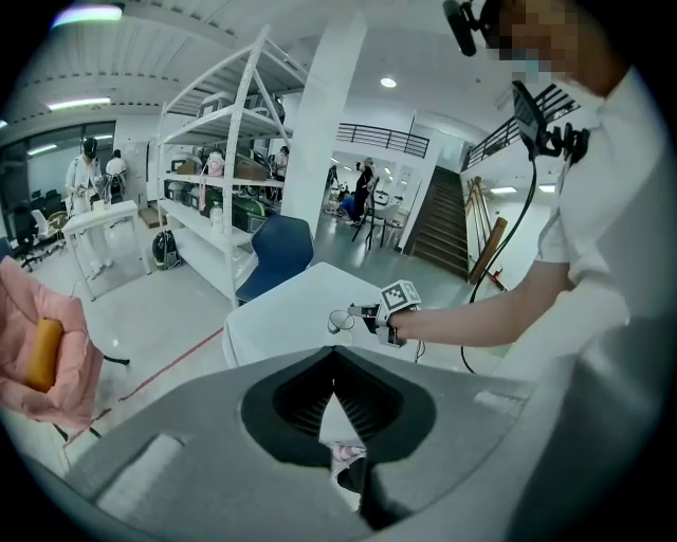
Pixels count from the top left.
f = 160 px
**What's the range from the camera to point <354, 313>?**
0.44 m

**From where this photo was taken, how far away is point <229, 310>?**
1.24 m

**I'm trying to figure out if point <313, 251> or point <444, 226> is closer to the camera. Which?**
Point <313, 251>

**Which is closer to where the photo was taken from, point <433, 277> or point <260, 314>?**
Point <260, 314>

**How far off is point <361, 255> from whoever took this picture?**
2.56 m

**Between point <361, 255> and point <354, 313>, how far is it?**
2.17 m

